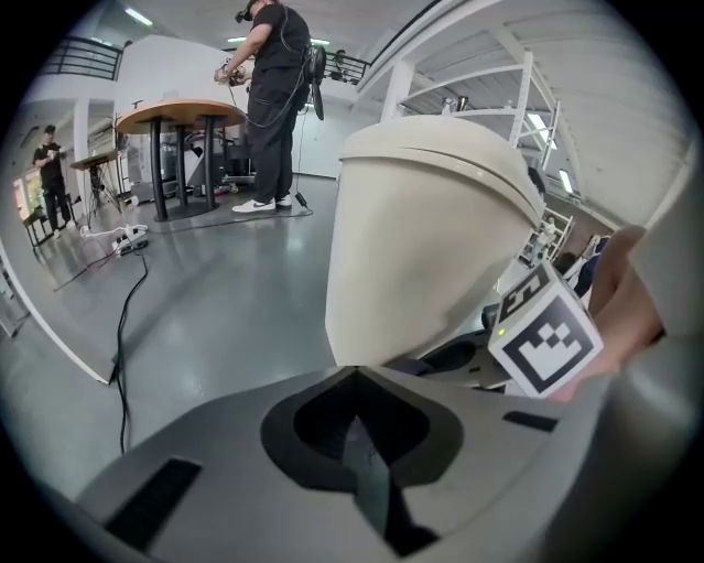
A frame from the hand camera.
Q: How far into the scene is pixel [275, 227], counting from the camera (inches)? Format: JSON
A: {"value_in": 36}
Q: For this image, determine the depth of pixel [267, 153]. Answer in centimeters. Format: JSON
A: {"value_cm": 84}
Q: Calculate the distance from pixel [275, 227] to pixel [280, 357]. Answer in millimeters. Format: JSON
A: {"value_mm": 811}
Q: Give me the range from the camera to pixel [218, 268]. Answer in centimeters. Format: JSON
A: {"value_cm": 52}
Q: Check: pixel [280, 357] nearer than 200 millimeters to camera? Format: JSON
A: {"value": false}
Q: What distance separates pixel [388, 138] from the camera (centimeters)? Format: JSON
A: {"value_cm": 11}
